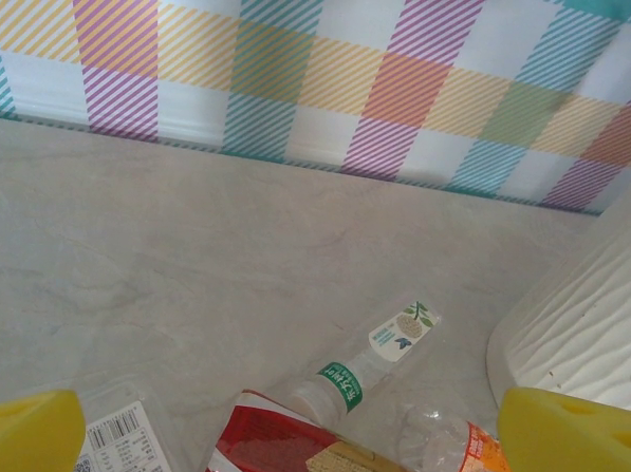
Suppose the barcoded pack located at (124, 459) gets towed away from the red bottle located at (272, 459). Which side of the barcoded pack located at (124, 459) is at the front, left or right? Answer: left
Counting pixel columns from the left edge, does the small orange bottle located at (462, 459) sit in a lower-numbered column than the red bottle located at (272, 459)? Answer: no
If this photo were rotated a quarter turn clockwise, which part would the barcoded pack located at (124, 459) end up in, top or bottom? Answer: top
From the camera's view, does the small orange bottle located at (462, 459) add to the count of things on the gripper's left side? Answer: no
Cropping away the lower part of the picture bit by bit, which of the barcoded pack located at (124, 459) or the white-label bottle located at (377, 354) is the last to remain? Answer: the white-label bottle
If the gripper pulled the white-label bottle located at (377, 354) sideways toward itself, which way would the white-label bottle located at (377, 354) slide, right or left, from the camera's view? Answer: left
